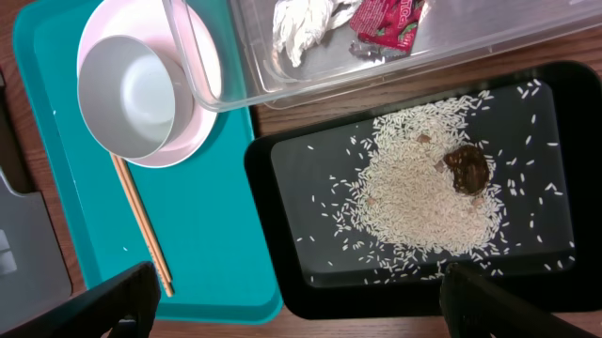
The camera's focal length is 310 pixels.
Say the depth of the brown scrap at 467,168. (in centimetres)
24 centimetres

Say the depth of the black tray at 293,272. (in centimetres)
33 centimetres

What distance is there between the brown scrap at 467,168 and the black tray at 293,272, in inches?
8 inches

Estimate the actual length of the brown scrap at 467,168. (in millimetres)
41 millimetres

